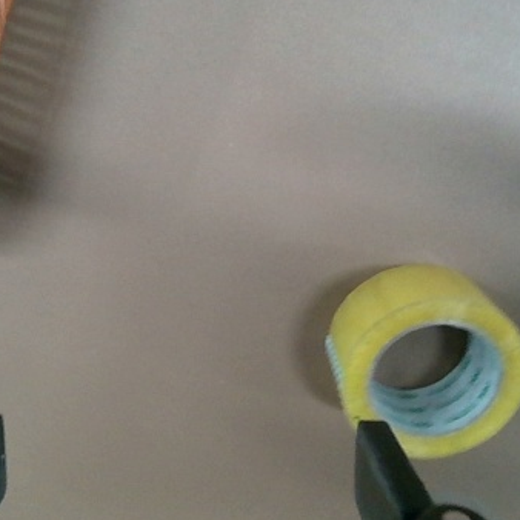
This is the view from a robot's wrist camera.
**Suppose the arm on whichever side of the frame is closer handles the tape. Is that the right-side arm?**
yes

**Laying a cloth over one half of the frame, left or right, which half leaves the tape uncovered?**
left

